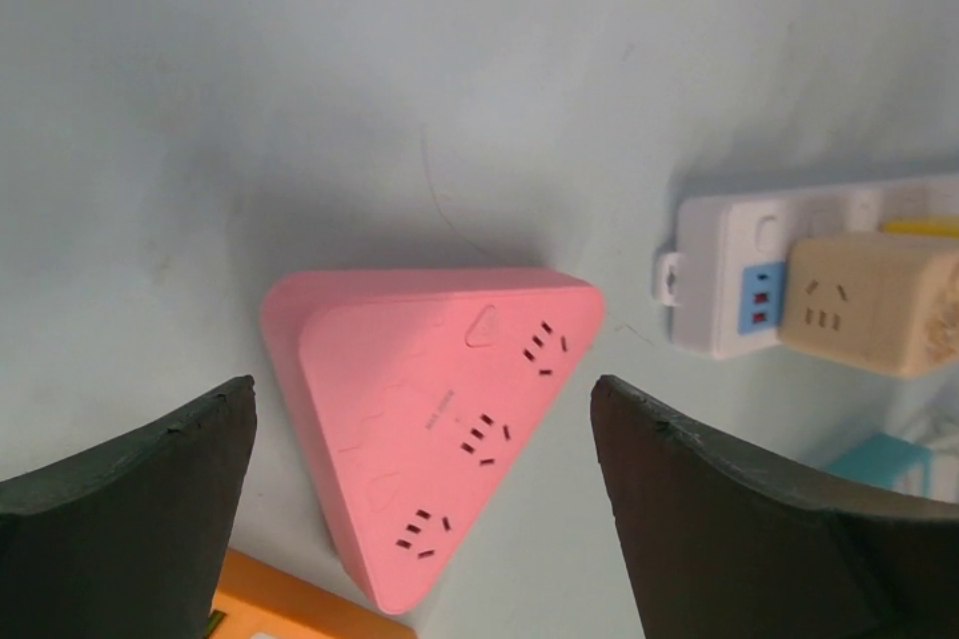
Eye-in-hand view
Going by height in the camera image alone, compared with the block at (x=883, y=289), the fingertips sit lower.
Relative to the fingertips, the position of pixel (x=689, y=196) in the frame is higher.
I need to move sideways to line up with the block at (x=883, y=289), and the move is 7.8 in to the right.
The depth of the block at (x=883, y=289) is 9.7 in.
